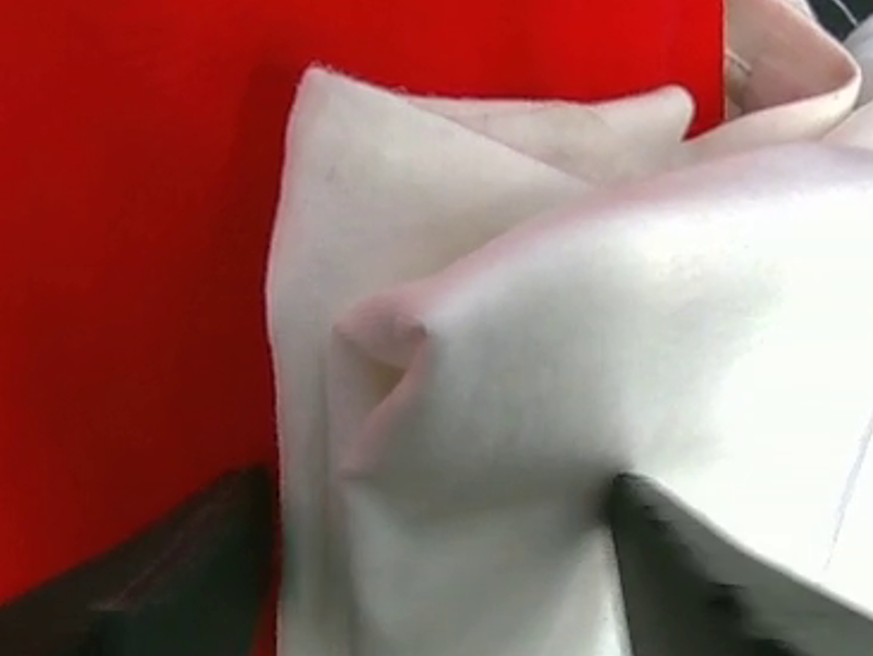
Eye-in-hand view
How big is the sideways gap from the hand to the red t-shirt located at (1, 36), and which way?
left by 2.4 inches
Distance from the jaw tips to the red t-shirt located at (1, 36) along the approach axis?
about 1.4 inches
